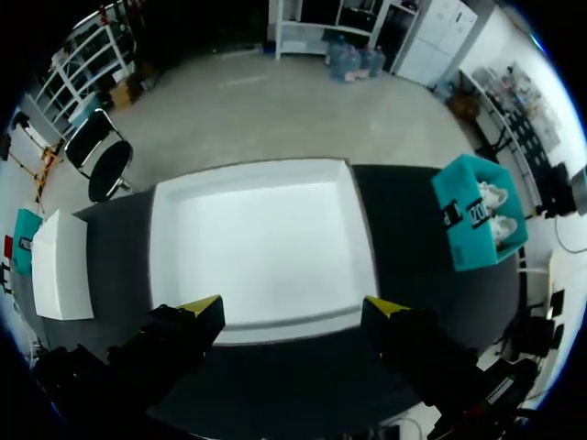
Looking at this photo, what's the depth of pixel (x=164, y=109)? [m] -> 1.4 m
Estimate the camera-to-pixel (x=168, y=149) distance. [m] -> 1.3 m
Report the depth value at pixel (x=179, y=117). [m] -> 1.4 m
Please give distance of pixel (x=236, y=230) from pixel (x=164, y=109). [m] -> 2.1 m
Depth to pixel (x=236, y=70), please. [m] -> 1.7 m
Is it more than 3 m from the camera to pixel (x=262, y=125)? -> no
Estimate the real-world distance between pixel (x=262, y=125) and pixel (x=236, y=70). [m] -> 1.2 m
